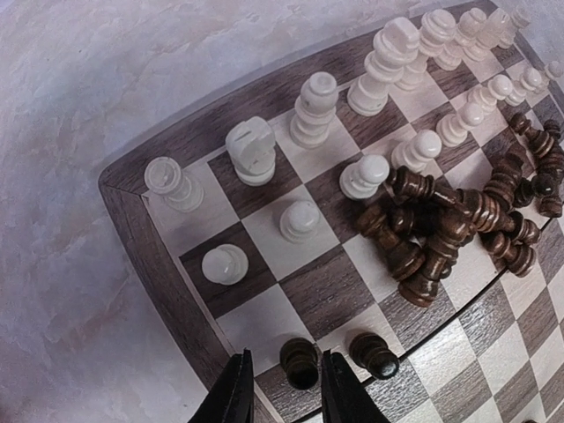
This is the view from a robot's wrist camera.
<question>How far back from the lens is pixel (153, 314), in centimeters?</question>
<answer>14.5 cm</answer>
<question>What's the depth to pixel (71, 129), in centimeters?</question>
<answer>15.8 cm</answer>
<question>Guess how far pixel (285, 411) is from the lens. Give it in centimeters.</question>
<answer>11.6 cm</answer>
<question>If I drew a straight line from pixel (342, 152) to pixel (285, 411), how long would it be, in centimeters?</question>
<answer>11.7 cm</answer>
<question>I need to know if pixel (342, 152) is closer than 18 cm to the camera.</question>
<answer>yes</answer>
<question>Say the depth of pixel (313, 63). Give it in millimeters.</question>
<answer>141 mm</answer>
